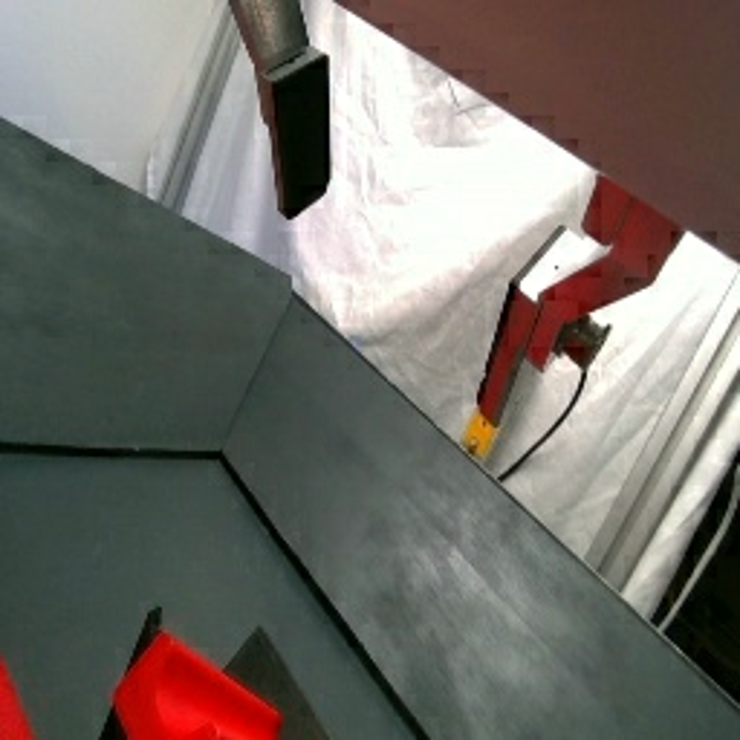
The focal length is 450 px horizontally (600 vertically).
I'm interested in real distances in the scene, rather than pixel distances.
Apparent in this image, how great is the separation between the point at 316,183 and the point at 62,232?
364 millimetres

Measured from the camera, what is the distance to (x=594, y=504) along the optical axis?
53.3 centimetres

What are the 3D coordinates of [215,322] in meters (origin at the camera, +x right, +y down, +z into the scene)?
(-0.174, -0.046, 0.538)

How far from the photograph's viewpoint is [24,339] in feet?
1.201

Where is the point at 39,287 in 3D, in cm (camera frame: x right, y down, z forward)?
(-27.3, -5.4, 37.9)

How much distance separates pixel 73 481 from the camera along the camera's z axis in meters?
0.370

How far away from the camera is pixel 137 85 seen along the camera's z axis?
2.944ft

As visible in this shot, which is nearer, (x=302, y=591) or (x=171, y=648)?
(x=171, y=648)

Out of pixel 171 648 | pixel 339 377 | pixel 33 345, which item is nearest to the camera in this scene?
pixel 171 648

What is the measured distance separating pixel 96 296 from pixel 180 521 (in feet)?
0.580

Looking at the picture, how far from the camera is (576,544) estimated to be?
0.535 m

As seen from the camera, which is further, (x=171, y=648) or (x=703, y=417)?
(x=703, y=417)

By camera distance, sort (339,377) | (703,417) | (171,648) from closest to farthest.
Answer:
(171,648) < (703,417) < (339,377)

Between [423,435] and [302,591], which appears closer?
[302,591]

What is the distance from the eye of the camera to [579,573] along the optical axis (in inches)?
17.38

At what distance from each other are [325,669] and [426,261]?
432mm

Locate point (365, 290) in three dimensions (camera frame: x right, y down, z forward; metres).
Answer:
(0.007, -0.095, 0.694)

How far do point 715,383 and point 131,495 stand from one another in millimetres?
574

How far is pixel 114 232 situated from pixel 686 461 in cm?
60.4

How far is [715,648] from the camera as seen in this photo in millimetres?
2312

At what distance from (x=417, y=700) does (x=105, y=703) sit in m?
0.242

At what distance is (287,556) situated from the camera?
18.25 inches

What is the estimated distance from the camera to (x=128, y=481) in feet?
1.346
